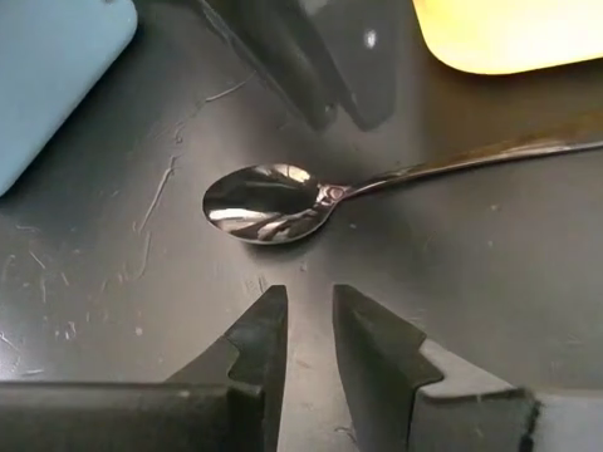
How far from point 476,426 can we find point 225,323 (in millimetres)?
139

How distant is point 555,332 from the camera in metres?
0.136

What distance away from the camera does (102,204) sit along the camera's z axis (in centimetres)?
22.9

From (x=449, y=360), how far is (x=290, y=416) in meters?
0.099

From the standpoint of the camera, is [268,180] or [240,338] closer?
[240,338]

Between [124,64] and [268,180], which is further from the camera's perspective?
[124,64]

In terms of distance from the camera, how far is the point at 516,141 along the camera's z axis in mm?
166

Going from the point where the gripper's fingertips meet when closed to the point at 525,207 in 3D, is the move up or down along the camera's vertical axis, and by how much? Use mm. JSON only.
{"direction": "up", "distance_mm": 27}

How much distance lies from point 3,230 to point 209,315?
174 mm

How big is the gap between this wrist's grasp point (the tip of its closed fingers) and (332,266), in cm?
6.0

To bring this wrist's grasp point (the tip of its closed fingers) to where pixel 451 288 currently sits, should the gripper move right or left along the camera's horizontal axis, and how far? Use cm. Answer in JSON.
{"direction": "right", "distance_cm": 5.2}

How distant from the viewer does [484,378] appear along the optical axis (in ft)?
0.205

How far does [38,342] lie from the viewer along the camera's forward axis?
0.201 metres

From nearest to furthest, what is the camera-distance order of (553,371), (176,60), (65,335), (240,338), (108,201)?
(240,338)
(553,371)
(65,335)
(108,201)
(176,60)

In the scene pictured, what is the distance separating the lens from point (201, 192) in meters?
0.207

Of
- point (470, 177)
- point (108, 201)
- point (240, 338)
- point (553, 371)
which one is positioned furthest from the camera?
point (108, 201)

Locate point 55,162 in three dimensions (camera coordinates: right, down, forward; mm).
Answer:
(-165, -43, 259)

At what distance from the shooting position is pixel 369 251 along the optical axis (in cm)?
16.6

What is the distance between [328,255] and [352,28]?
13.1cm

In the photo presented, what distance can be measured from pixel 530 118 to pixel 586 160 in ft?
0.085

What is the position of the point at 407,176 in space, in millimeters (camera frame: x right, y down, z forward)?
(44, -21, 174)

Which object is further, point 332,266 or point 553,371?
point 332,266

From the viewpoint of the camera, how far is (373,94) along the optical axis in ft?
0.652

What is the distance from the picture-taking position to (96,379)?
18.0cm

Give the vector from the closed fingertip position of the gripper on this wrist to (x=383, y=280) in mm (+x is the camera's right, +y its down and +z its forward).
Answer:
(30, 1, 50)

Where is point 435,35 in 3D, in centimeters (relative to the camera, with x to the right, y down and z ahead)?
(5.8, -8.4, 18.4)

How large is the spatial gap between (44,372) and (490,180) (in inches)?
8.76
